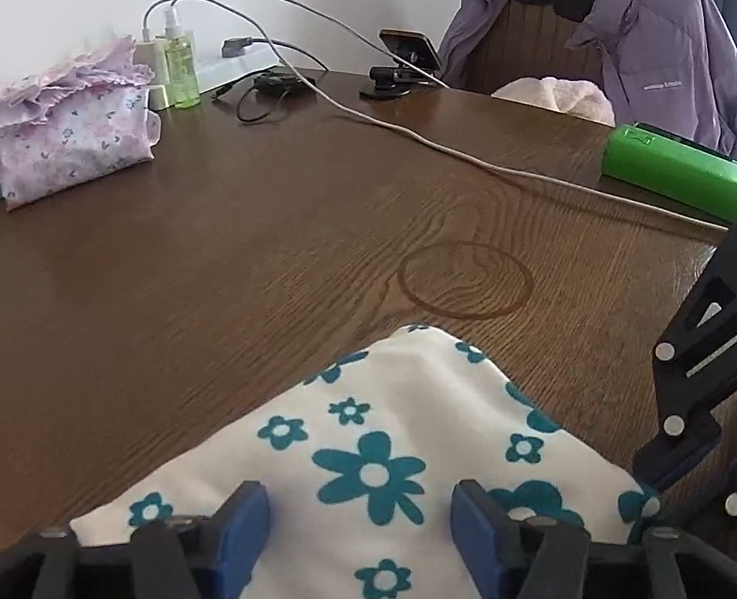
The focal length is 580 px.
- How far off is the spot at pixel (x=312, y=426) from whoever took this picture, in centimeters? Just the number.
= 16.7
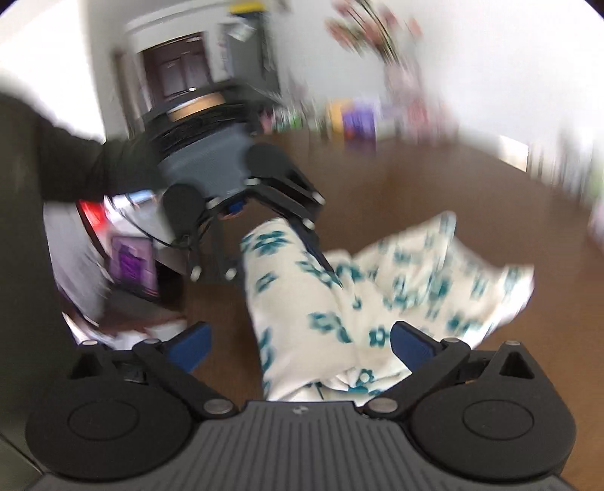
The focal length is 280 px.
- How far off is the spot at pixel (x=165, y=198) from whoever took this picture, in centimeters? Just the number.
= 20.5
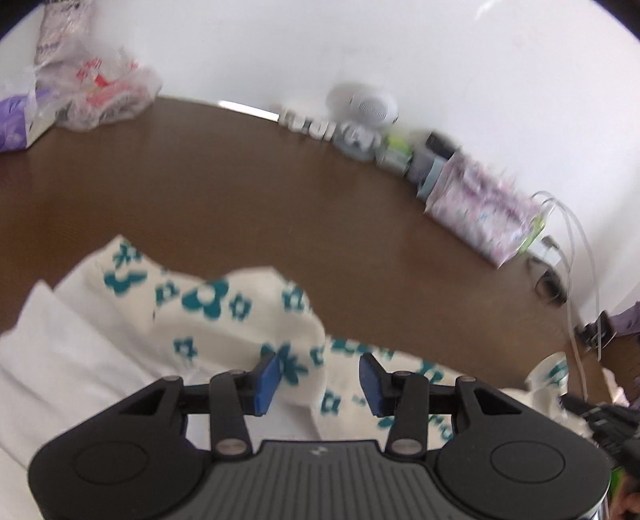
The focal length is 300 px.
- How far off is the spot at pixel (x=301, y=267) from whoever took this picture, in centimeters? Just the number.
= 26.0
